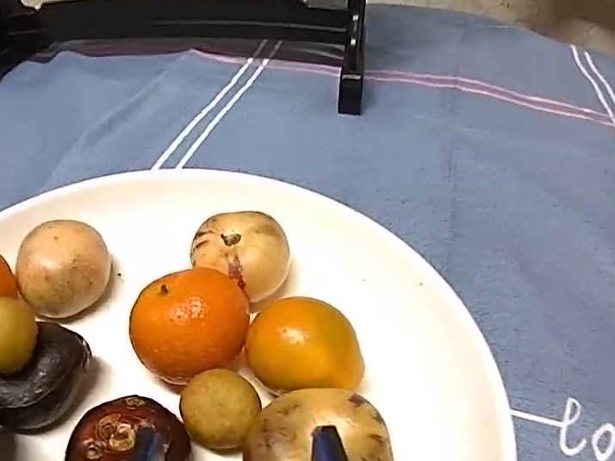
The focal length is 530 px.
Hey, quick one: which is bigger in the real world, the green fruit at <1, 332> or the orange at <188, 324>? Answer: The orange.
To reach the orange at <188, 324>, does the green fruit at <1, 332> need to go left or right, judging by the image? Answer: Right.
